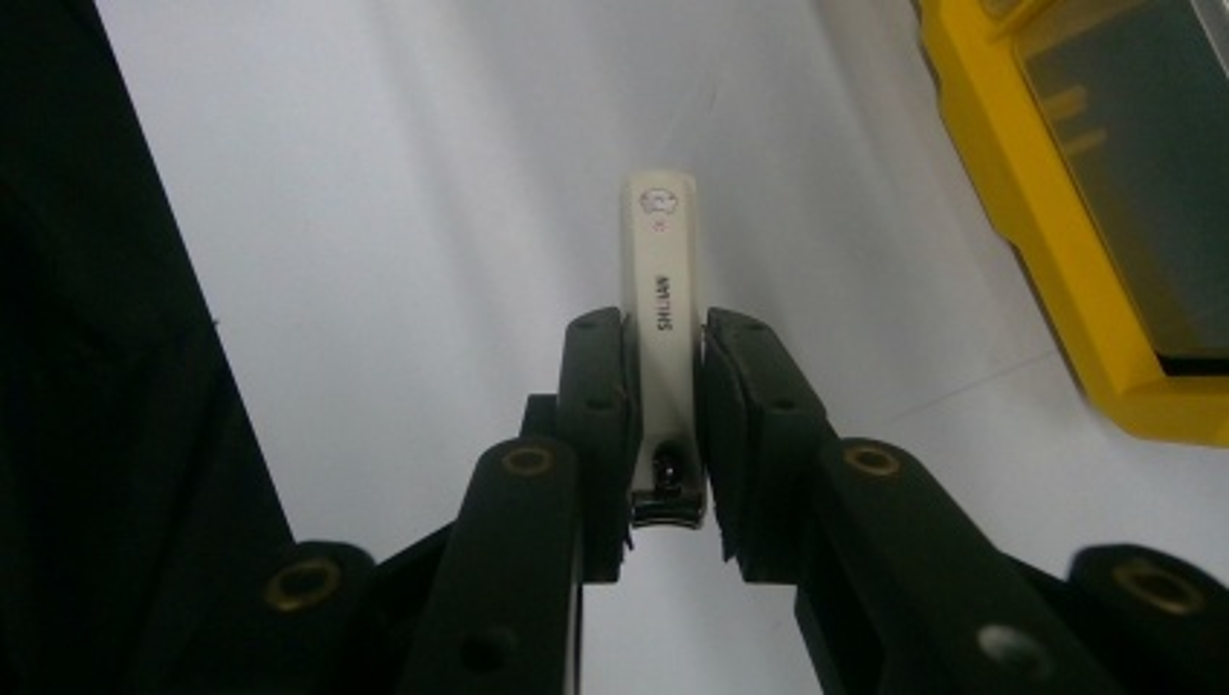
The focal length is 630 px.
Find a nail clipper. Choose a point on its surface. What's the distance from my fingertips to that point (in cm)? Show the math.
Where the fingertips would meet: at (662, 383), depth ≈ 11.2 cm
Nail clipper: at (662, 348), depth ≈ 9.8 cm
Forward = object depth − fingertip depth = 9.8 − 11.2 = -1.4 cm
Right of the fingertips ≈ -0.1 cm
Down from the fingertips ≈ -0.6 cm
Total distance = √(forward² + right² + down²) = √((-1.4)² + (-0.1)² + (-0.6)²) = 1.5 cm
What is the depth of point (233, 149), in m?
0.231
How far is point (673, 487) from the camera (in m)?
0.097
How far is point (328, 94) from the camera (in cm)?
23.2
